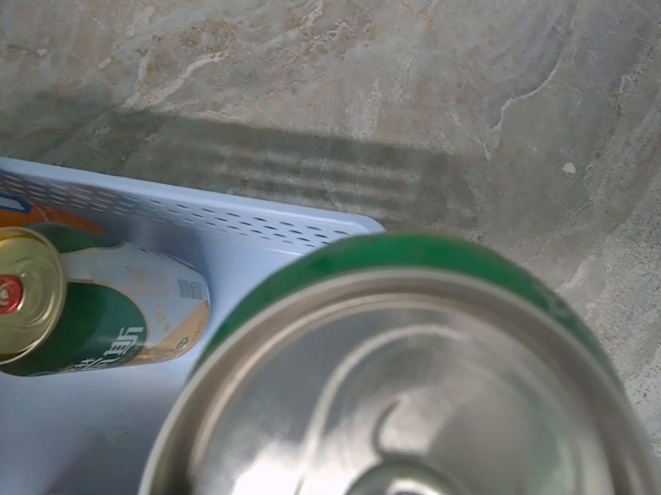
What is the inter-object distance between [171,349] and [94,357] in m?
0.050

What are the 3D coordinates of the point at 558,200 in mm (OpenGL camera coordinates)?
(158, 30, -274)

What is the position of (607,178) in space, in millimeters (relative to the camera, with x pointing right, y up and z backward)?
(192, 45, -271)

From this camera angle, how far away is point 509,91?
30.1 cm

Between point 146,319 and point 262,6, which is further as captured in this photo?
point 262,6

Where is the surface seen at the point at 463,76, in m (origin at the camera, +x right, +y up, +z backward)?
(0.102, 0.119, -0.311)

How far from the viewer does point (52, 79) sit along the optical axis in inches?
15.11

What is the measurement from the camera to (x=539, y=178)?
28.1 cm

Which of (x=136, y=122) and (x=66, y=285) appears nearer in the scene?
(x=66, y=285)

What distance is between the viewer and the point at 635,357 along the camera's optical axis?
240 millimetres

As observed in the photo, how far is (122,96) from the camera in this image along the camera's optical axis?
36.6 cm

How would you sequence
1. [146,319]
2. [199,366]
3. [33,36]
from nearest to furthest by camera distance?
1. [199,366]
2. [146,319]
3. [33,36]

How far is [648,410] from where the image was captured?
0.231 meters

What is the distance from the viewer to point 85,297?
207 millimetres

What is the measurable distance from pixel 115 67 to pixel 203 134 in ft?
0.322

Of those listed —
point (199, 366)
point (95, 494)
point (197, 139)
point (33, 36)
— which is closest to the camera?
point (199, 366)

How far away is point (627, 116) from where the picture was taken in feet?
0.911

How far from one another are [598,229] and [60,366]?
0.310m

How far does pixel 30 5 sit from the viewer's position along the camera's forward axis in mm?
409

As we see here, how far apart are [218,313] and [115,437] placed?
0.092 metres

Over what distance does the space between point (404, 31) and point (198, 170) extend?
185 mm

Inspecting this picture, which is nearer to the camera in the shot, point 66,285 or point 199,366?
point 199,366

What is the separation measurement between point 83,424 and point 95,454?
1.9cm
